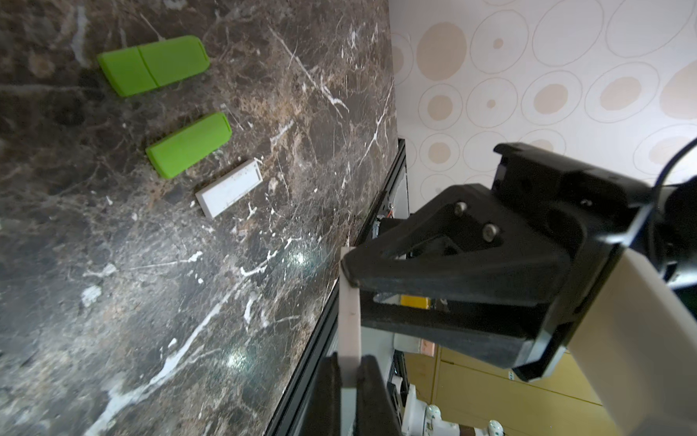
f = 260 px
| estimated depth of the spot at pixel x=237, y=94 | 202 mm |
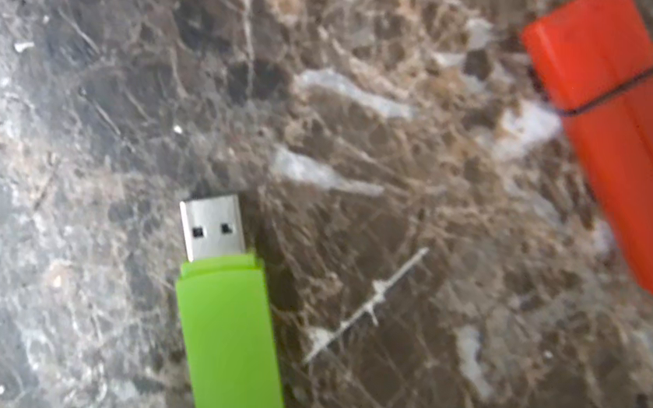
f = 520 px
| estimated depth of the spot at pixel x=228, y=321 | 106 mm |
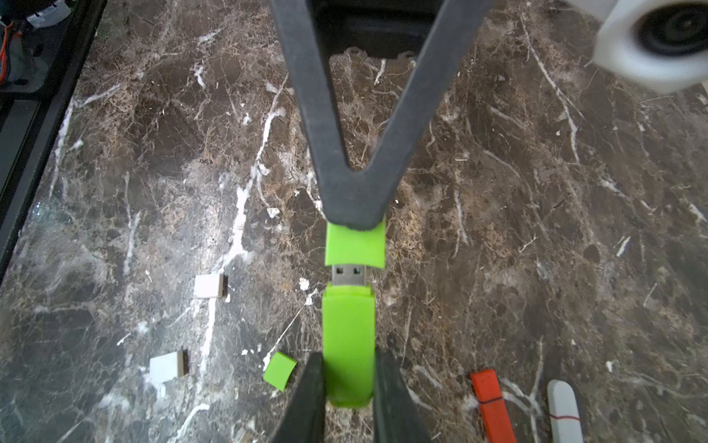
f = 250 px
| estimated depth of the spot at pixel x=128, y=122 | 229 mm |
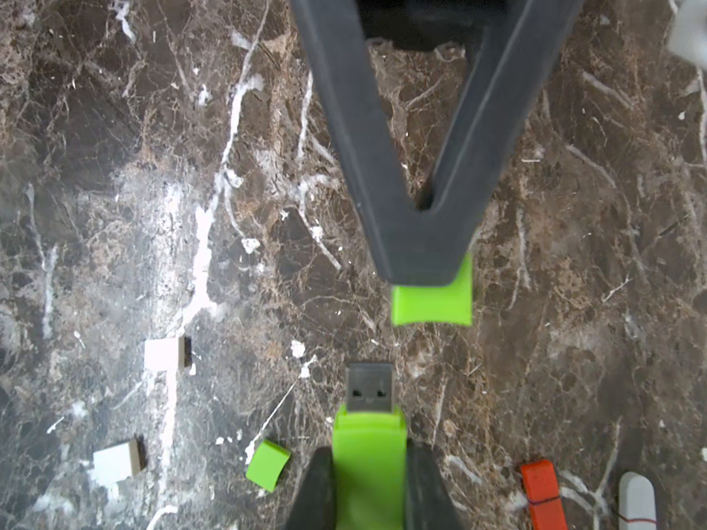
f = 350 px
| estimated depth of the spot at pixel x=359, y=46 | 65 mm |
